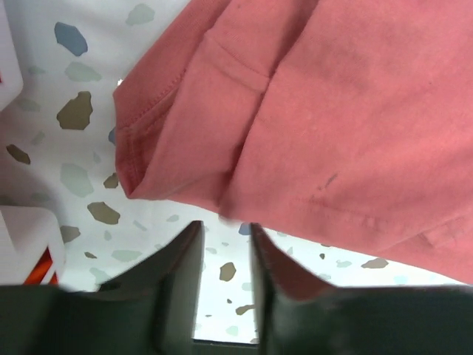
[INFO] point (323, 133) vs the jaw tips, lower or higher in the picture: higher
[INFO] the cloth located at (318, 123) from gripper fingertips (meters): 0.078
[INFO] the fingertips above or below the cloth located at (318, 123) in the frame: below
